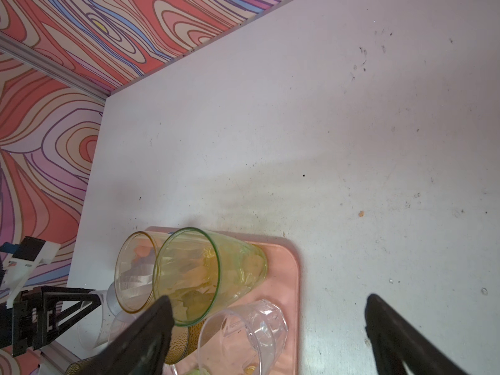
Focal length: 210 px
**Is the target, the white printed mount at [36, 252], left or right of where the fingers are?**
Left.

**how far is the pink tray at [280, 288] away from the gripper tips**
About 8.6 inches.

**How far does the hand need to go straight ahead to be even with the white printed mount at [36, 252]?**
About 7.4 inches.

